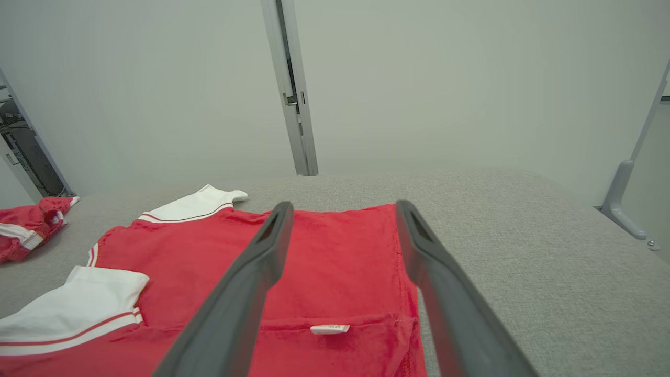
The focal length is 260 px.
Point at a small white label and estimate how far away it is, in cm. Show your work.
Position in the image: (324, 329)
Endpoints: (310, 329), (348, 329)
Size in the image = 348 - 310 = 38 px
Actual size ~ 3.0 cm
Distance from the camera = focal length * actual size / size in the image = 260 * 3.0 / 38 = 20.5 cm
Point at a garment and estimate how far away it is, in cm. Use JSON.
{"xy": [345, 286], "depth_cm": 27.0}
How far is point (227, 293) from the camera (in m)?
0.07
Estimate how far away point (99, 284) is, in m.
0.29
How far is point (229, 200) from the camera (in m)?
0.43
